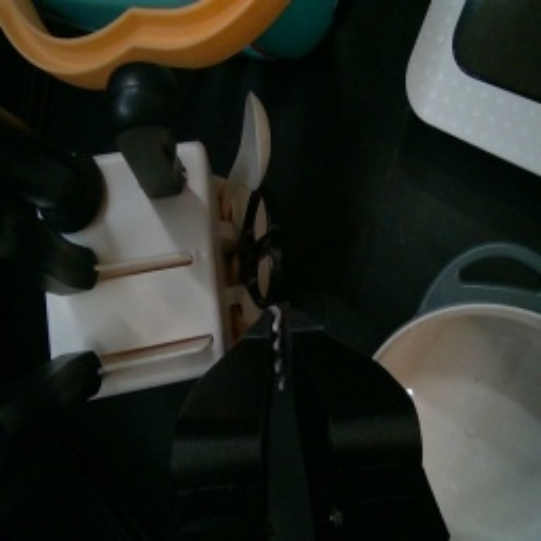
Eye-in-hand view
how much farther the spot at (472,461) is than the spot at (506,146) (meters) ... 0.035
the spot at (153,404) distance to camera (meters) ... 0.289
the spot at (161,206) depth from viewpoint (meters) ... 0.137
